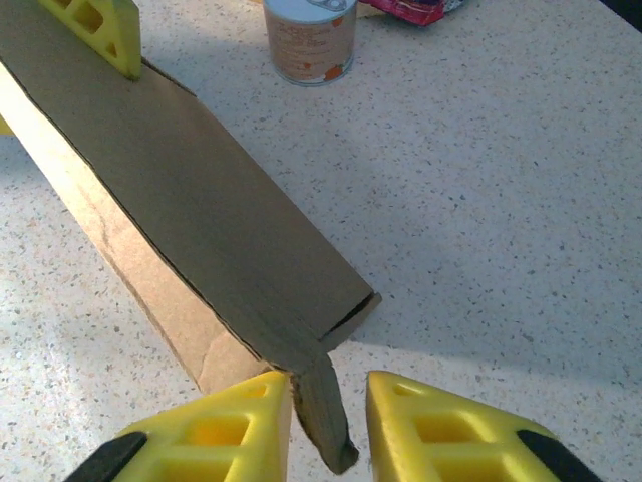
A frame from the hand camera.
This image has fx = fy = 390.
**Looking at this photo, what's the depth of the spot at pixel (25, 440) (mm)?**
234

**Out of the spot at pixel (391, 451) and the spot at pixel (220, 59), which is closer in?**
spot at pixel (391, 451)

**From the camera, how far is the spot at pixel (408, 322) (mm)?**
261

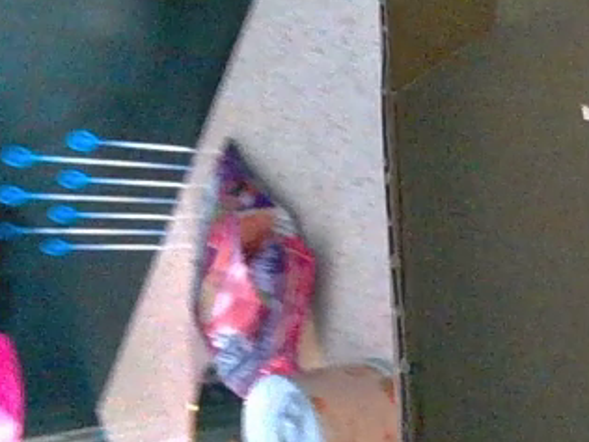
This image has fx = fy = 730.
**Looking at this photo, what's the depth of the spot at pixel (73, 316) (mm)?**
685

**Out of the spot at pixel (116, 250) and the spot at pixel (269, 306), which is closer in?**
spot at pixel (269, 306)

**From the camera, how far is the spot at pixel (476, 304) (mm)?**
157

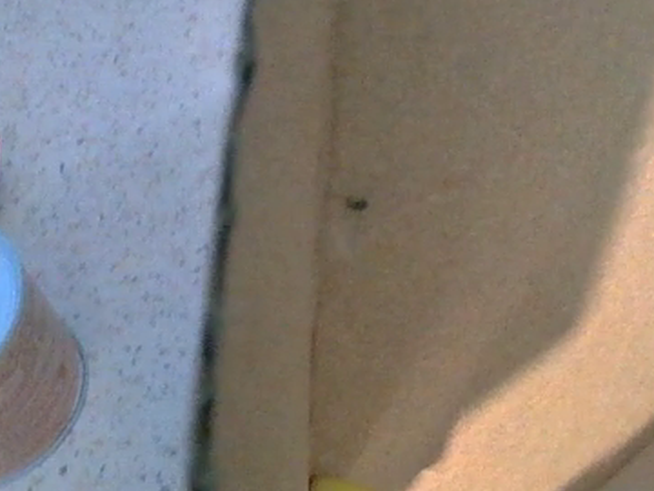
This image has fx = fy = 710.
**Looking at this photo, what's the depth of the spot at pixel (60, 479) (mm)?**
244

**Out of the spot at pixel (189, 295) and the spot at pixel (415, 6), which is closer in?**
spot at pixel (415, 6)

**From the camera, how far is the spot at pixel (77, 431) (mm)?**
254

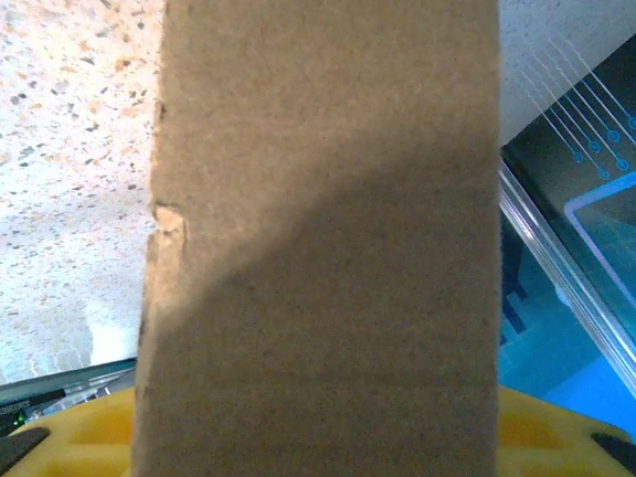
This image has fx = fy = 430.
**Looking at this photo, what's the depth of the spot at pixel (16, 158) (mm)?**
114

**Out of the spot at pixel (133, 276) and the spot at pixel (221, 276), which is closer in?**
spot at pixel (221, 276)

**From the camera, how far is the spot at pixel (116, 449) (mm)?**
59

